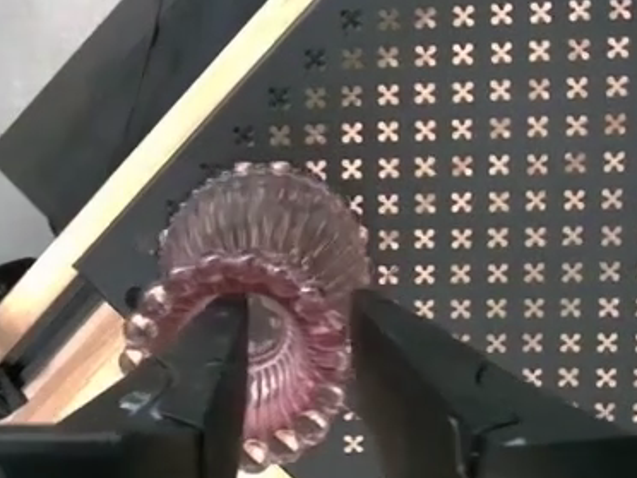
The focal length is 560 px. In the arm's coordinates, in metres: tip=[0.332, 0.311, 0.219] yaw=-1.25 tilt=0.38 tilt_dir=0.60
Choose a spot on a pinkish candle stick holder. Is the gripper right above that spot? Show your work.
Pinkish candle stick holder: at (261, 285)
Spot straight below the gripper: (303, 322)
Gap right in the picture ≈ -0.008 m
Gap up in the picture ≈ 0.008 m
Picture right, in the arm's axes = (cos(yaw), sin(yaw)) = (cos(-1.25), sin(-1.25)) = (0.315, -0.949)
Picture up, in the arm's axes = (-sin(yaw), cos(yaw)) = (0.949, 0.315)
Move = gap right · picture right + gap up · picture up = -0.008 · (0.315, -0.949) + 0.008 · (0.949, 0.315) = (0.005, 0.010) m
Goal = tip + move = (0.332, 0.311) + (0.005, 0.010) = (0.337, 0.321) m
Distance to move = √(0.005² + 0.010²) = 0.011 m
Lined up (within 0.02 m)? 0.011 < 0.02, so yes
